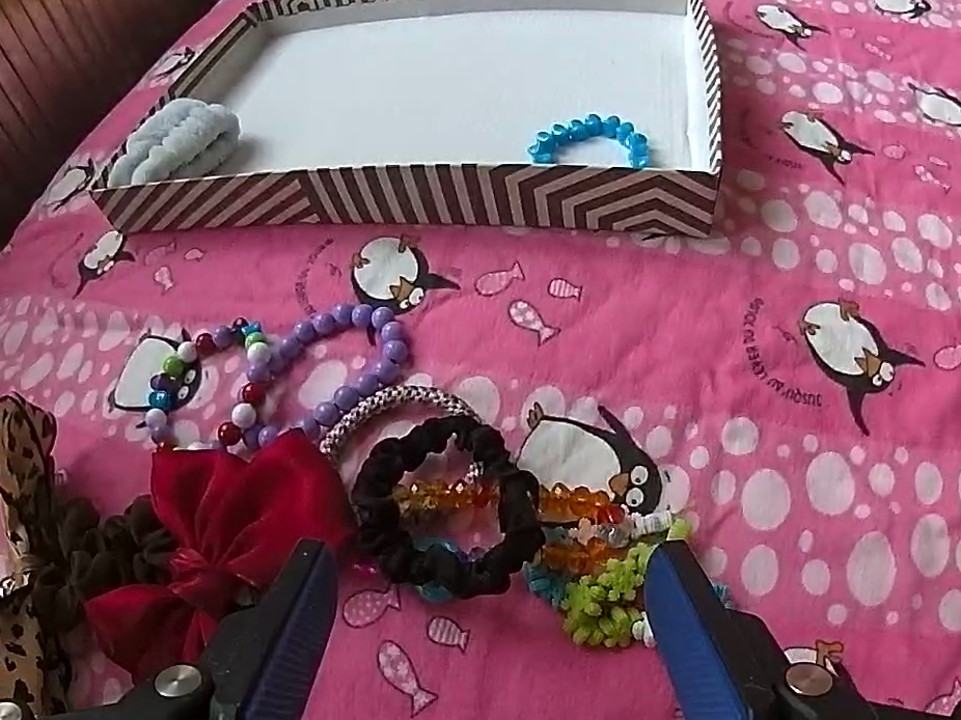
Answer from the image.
> Someone wants to drag the striped shallow box at (426, 196) to the red bow. Do they drag it right or left in the picture?
left
> Is the 110 mm opening of the gripper too small for the black scrunchie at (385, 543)? (Y/N)
N.
> Relative to the black scrunchie at (385, 543), how far left/right, up/down and forward/back is the striped shallow box at (426, 196), using the camera's directions? Measure in millimeters. No need to be exact. Use signs: + is left and down and forward.
(-5, -128, +78)
> To be placed on the striped shallow box at (426, 196), does the red bow have to go down or up in the frame?
up
